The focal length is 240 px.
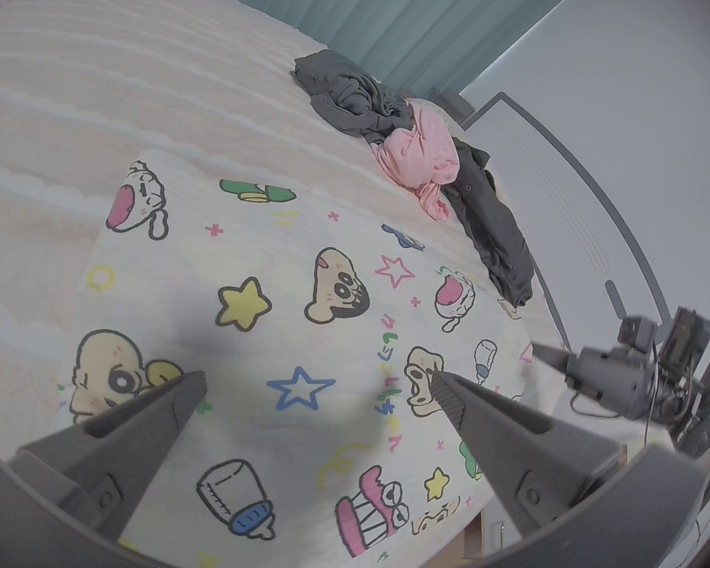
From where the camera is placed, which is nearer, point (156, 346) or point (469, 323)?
point (156, 346)

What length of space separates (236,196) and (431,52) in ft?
5.857

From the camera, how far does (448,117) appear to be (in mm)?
1045

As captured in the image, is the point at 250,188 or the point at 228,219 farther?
the point at 250,188

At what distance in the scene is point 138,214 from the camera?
3.09 inches

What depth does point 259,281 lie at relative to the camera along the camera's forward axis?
0.340 feet

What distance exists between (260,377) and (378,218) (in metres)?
0.210

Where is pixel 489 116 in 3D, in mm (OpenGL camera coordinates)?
(836, 952, -1157)

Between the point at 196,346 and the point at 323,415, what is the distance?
62mm

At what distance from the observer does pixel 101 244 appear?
6.2 cm

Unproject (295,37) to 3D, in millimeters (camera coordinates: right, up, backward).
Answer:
(-166, 824, -551)

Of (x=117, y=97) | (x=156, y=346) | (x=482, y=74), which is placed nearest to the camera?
(x=156, y=346)

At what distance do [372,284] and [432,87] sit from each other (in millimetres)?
1904

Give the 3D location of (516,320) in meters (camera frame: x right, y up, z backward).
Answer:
(0.150, -0.035, -0.207)

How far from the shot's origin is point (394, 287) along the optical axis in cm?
15.8

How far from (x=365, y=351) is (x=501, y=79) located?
1.881 m

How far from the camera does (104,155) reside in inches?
3.54

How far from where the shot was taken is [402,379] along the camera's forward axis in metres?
0.135

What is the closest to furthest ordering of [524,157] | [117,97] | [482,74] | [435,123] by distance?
1. [117,97]
2. [435,123]
3. [524,157]
4. [482,74]

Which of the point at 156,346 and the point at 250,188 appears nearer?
the point at 156,346

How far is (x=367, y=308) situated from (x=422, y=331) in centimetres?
4.6

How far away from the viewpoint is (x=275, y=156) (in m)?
0.198

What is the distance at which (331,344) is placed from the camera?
0.115 m
